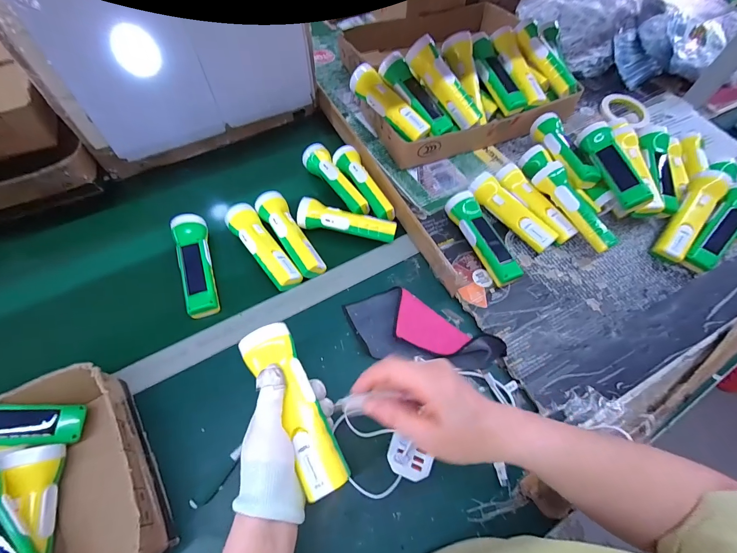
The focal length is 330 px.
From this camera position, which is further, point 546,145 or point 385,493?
point 546,145

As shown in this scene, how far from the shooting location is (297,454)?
1.024 feet

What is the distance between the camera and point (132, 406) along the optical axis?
42.8 cm

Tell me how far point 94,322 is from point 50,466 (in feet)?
1.03

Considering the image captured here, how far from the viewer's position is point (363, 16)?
3.191 ft

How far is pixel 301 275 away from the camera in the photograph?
52.3 cm

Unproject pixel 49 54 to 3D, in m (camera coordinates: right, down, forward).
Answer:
(-0.464, -0.322, 0.485)

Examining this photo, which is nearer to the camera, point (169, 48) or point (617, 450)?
point (617, 450)

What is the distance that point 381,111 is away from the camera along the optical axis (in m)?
0.61

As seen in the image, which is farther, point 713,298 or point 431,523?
point 713,298

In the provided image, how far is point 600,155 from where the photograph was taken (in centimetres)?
57.8

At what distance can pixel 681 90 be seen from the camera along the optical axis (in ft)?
2.71

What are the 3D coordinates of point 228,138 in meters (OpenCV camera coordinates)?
(-0.298, -0.293, 0.709)

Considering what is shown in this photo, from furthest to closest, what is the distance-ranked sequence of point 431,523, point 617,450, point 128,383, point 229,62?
point 229,62
point 128,383
point 431,523
point 617,450

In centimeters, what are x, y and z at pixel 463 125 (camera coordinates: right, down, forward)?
(17.3, -27.5, 60.9)

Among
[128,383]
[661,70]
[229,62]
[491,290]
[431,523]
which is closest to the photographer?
[431,523]

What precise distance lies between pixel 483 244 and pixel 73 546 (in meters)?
0.63

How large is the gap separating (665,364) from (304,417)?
1.669 feet

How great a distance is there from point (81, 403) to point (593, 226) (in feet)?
2.50

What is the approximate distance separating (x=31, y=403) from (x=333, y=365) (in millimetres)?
346

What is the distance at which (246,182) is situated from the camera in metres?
0.88

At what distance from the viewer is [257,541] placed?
0.27 metres

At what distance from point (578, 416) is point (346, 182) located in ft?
1.66
